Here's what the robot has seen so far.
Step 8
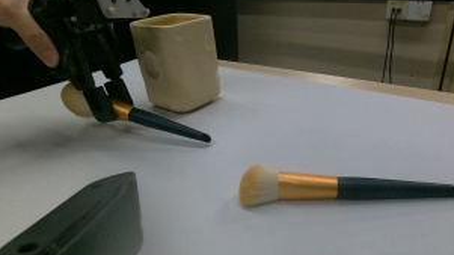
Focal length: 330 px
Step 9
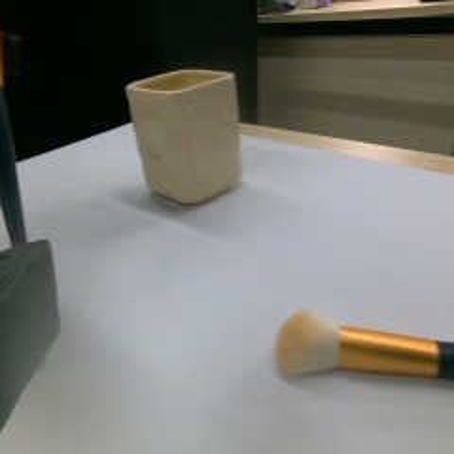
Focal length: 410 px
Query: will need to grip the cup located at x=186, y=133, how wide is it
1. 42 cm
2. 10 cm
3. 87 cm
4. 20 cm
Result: 2
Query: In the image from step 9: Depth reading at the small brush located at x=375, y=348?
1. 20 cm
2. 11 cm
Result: 1
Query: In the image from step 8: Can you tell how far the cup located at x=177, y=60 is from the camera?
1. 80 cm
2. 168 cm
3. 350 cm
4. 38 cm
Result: 4
